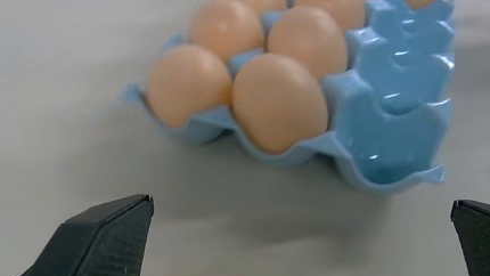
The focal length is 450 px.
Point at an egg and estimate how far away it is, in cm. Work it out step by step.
Pixel: (278, 99)
Endpoints: (255, 57), (297, 141)
Apparent size = sqrt((297 - 255)^2 + (141 - 57)^2) = 94 px
Actual size: about 4.0 cm
Distance = focal length * actual size / apparent size = 450 * 4.0 / 94 = 19.1 cm
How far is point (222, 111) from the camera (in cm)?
18.7
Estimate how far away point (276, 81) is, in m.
0.181
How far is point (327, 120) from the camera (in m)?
0.191
